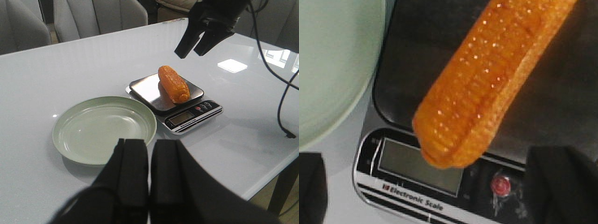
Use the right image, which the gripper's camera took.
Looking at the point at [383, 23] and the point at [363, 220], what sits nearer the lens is the point at [383, 23].
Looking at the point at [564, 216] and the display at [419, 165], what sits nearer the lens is the point at [564, 216].
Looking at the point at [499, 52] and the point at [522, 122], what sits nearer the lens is the point at [499, 52].
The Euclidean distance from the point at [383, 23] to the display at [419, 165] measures 3.7 inches.
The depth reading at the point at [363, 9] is 10.7 inches.
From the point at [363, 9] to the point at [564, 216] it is 8.7 inches.
